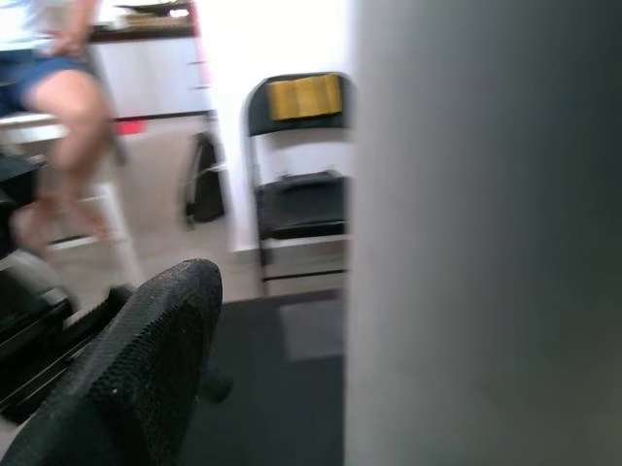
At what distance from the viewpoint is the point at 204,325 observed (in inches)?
3.16

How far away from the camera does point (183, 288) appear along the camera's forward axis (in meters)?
0.077

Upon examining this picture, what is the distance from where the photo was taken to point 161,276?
0.264ft

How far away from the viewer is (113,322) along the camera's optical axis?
0.069 m

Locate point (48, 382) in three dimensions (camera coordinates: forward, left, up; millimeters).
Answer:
(169, 114, -66)

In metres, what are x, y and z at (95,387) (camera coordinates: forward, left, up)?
(0.057, 0.032, -0.023)

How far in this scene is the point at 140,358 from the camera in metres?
0.062

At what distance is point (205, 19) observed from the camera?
3.180 ft

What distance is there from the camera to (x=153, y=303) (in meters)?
0.072

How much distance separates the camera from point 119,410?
0.057 metres

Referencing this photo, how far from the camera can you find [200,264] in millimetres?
90

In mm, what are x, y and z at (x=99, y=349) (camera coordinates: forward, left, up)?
(62, 34, -19)
